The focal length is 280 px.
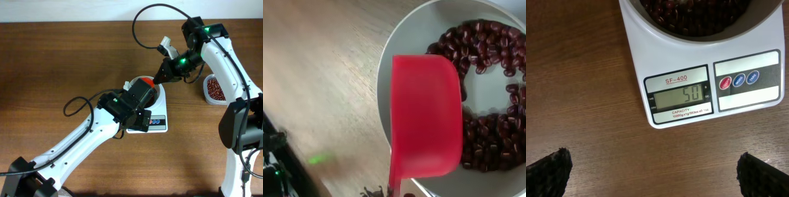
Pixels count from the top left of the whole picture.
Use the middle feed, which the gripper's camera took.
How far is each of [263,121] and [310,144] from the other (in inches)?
7.31

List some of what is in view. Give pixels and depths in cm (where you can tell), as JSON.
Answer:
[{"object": "red scoop", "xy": [425, 113]}, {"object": "white bowl", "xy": [383, 59], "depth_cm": 19.1}]

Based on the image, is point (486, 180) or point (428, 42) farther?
point (428, 42)

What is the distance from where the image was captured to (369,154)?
36.3cm

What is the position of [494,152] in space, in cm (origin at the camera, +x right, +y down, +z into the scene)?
(6.5, 3.5, 18.0)

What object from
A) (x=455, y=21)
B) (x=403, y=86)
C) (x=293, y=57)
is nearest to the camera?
(x=403, y=86)

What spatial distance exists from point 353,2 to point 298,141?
0.28 metres

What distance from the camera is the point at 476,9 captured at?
164 mm

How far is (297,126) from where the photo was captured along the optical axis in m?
0.50

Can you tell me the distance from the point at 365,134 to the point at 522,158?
230 mm

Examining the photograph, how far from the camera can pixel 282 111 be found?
53.7 centimetres

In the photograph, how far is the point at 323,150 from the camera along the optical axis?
0.45 metres

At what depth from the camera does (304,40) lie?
435mm

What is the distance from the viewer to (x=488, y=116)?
0.613ft

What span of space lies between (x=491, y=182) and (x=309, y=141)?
371mm

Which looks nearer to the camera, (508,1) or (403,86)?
(403,86)

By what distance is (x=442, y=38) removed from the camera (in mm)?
194

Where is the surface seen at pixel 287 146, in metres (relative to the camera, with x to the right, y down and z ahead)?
(-0.210, 0.095, 0.549)
